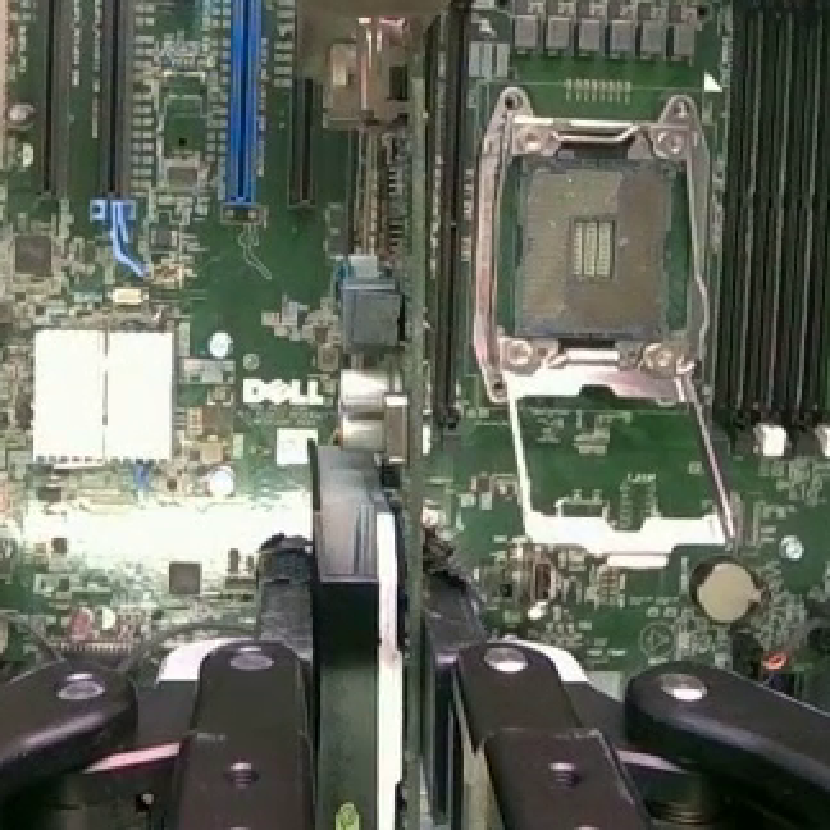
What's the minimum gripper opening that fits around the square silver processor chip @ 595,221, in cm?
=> 4.8 cm.
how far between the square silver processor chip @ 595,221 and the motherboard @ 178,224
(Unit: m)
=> 0.136 m.
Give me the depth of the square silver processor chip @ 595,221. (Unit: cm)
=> 33.0 cm.
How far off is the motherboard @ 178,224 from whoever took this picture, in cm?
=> 32.8 cm.
